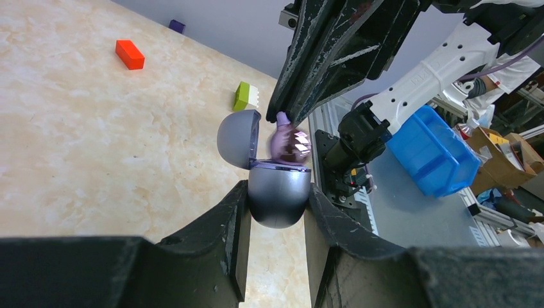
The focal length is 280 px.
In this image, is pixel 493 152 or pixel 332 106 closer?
pixel 332 106

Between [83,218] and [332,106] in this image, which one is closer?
[83,218]

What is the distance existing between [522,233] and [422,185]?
1.302ft

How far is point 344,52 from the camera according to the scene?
141 millimetres

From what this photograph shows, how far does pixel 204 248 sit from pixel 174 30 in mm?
734

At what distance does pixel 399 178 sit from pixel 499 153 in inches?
103.65

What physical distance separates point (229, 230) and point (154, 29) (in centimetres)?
64.1

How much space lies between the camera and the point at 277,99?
125mm

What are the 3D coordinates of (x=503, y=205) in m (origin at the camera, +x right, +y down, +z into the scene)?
(2.110, 0.479, 2.542)

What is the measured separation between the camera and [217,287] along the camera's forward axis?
0.06 m

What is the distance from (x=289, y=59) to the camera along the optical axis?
0.411 ft

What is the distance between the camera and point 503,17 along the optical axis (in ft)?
1.29

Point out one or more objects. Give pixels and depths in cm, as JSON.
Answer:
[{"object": "open charging case", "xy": [280, 192], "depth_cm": 11.0}, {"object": "pale purple earbud", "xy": [290, 144], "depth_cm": 11.6}]

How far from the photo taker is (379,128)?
1.519 feet

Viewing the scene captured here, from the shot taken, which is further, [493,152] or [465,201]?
[493,152]

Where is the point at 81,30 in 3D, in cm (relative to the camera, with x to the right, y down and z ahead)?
(-34.7, -22.0, 48.8)

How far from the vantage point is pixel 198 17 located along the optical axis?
0.68 metres

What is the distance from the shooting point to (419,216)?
62.2 centimetres
